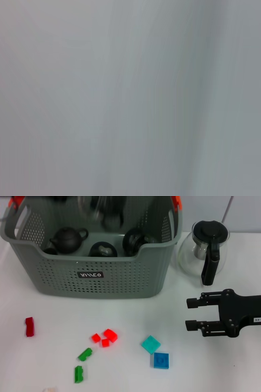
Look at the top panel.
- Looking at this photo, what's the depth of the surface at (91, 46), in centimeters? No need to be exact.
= 51
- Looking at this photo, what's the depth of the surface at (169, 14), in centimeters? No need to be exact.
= 67
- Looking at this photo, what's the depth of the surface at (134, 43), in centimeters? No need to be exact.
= 60
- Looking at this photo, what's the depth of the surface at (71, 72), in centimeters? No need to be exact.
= 49
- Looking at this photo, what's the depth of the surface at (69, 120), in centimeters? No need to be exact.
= 50
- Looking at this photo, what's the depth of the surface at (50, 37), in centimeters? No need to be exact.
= 45
